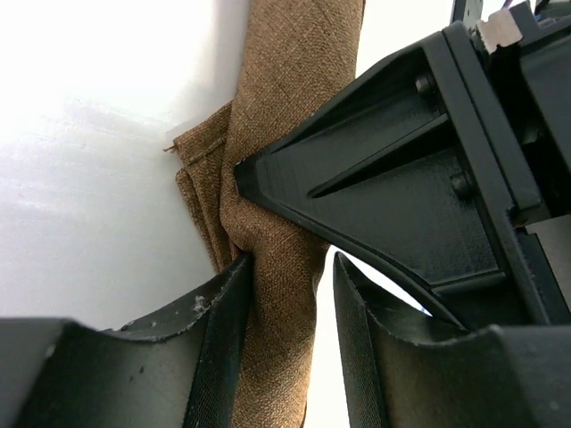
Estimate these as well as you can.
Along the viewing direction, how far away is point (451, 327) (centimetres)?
7.5

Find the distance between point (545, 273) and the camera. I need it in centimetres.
8.2

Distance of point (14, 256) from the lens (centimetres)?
8.7

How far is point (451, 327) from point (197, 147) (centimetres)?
9.6

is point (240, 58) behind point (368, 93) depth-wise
yes

